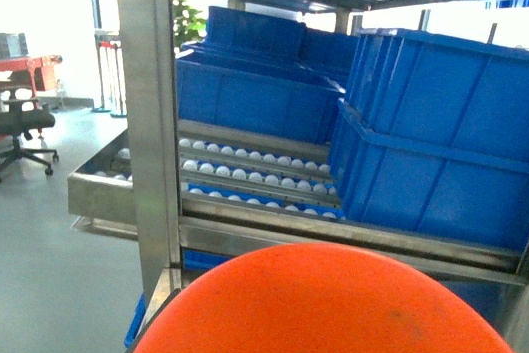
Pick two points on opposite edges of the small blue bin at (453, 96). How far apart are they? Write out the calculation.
Real span ≈ 15.9 cm
Edge pixels: (444, 145), (464, 40)
Apparent span = √((464 - 444)² + (145 - 40)²) = 107 px
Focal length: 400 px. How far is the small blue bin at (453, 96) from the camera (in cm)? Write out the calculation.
Distance from the camera = focal length · real span / apparent span = 400 · 15.9 / 107 = 59.4 cm
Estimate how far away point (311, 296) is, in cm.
7.4
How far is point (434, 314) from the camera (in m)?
0.07
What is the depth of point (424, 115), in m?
0.64
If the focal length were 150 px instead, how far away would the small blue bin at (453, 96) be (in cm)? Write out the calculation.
Distance from the camera = focal length · real span / apparent span = 150 · 15.9 / 107 = 22.3 cm
